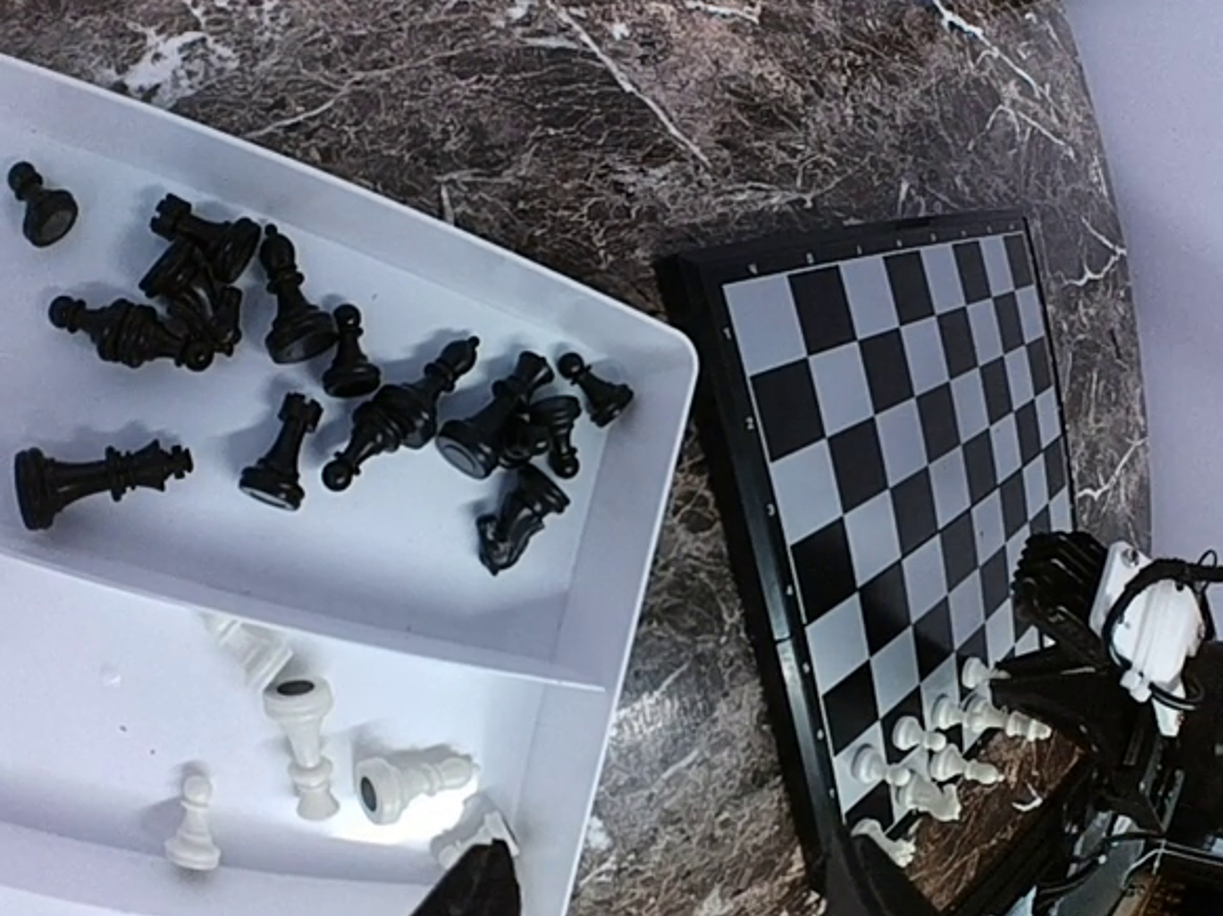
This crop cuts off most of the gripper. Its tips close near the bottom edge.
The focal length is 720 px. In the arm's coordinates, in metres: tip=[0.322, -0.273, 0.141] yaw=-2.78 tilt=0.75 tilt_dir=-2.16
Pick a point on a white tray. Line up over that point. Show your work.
White tray: pixel (436, 652)
Where the gripper would land: (405, 682)
Gap right in the picture ≈ 0.004 m
Gap up in the picture ≈ 0.013 m
Picture right, in the arm's axes = (cos(yaw), sin(yaw)) = (cos(-2.78), sin(-2.78)) = (-0.935, -0.354)
Picture up, in the arm's axes = (-sin(yaw), cos(yaw)) = (0.354, -0.935)
Move = gap right · picture right + gap up · picture up = 0.004 · (-0.935, -0.354) + 0.013 · (0.354, -0.935) = (0.001, -0.014) m
New position = tip + move = (0.322, -0.273) + (0.001, -0.014) = (0.323, -0.287) m
Distance to move = √(0.001² + (-0.014)²) = 0.014 m
Lined up before moving (within 0.02 m)? 0.014 < 0.02, so yes
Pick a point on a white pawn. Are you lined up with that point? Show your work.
White pawn: pixel (190, 847)
Where the gripper would land: (405, 682)
Gap right in the picture ≈ -0.069 m
Gap up in the picture ≈ -0.036 m
Picture right, in the arm's axes = (cos(yaw), sin(yaw)) = (cos(-2.78), sin(-2.78)) = (-0.935, -0.354)
Picture up, in the arm's axes = (-sin(yaw), cos(yaw)) = (0.354, -0.935)
Move = gap right · picture right + gap up · picture up = -0.069 · (-0.935, -0.354) + (-0.036) · (0.354, -0.935) = (0.052, 0.058) m
New position = tip + move = (0.322, -0.273) + (0.052, 0.058) = (0.374, -0.215) m
Distance to move = √(0.052² + 0.058²) = 0.078 m
Lined up (within 0.02 m)? 0.078 ≥ 0.02, so no
